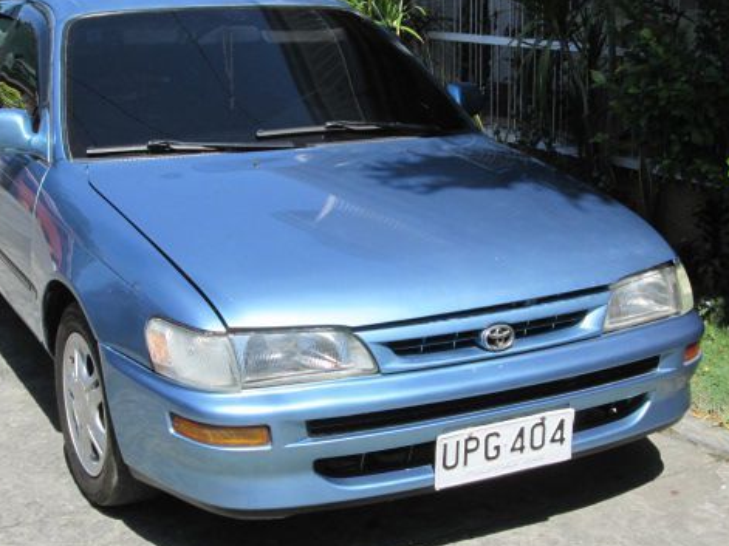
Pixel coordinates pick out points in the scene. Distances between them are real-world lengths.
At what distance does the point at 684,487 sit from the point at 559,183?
3.83ft

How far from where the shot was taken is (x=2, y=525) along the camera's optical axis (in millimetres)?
3894

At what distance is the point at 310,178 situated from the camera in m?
4.18

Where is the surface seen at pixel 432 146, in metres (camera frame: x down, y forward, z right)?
(-0.50, 4.68, 0.27)

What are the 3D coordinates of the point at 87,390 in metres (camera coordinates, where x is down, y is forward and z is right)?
(0.38, 3.89, -0.90)

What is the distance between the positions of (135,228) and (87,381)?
0.55 metres

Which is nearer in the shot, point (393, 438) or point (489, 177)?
point (393, 438)

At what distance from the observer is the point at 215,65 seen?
4.69 meters

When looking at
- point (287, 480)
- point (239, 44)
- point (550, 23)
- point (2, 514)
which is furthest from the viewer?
point (550, 23)

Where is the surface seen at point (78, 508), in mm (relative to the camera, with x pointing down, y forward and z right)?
(787, 4000, -959)

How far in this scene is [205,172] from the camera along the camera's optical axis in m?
4.21

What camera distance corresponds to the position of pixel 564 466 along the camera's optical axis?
425 cm

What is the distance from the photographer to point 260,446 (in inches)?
127

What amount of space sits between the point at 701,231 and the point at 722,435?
62.6 inches

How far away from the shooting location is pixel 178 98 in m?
4.56

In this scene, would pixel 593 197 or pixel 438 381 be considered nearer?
pixel 438 381

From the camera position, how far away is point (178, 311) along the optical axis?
10.8 ft

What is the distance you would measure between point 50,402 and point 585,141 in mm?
3231

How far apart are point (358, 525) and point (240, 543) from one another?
38 cm

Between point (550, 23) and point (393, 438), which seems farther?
point (550, 23)

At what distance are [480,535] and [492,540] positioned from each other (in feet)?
0.16

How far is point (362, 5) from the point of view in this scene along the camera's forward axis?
26.7ft

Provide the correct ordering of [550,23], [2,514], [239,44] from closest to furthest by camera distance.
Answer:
[2,514] → [239,44] → [550,23]
